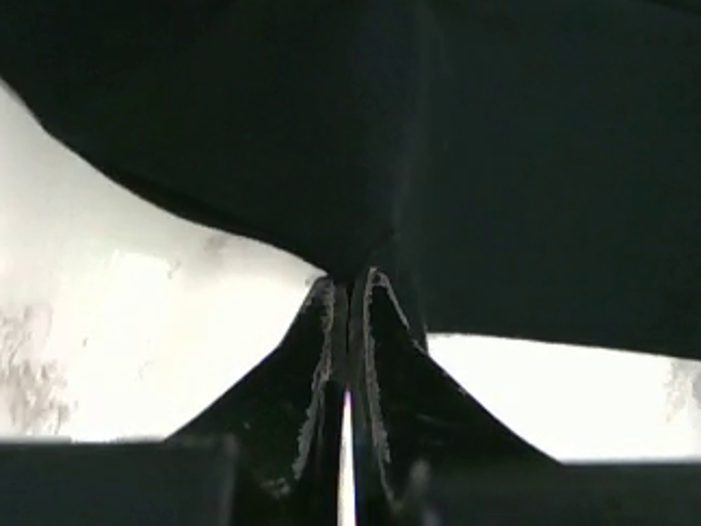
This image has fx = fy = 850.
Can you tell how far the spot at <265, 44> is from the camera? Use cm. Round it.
29
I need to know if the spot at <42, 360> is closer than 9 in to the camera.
Nope.
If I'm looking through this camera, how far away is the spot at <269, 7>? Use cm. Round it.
29
